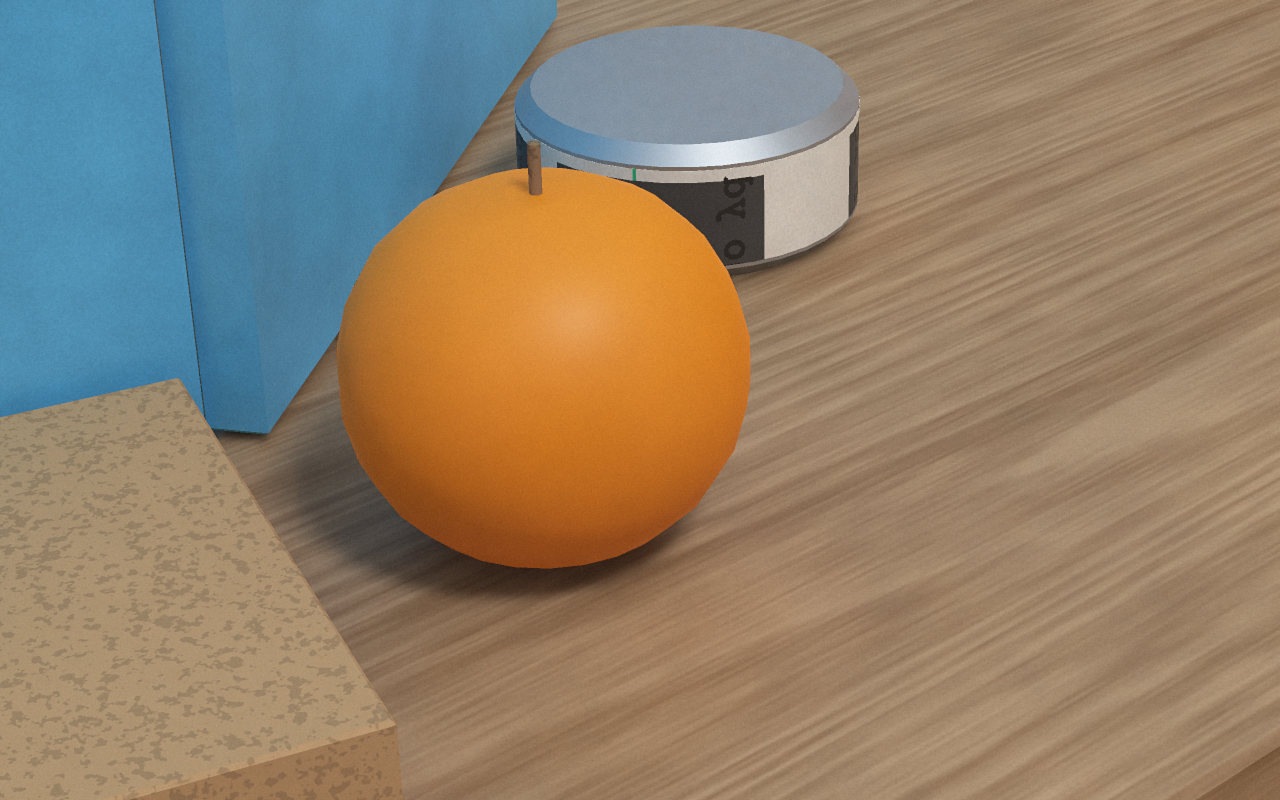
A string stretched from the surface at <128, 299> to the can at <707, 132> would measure 14.9 cm.
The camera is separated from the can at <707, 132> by 60.5 cm.
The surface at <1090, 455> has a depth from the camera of 54.0 cm.
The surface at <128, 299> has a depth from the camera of 52.8 cm.
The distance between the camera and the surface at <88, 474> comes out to 50.0 cm.
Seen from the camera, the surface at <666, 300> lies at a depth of 47.2 cm.
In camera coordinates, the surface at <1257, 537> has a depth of 51.0 cm.
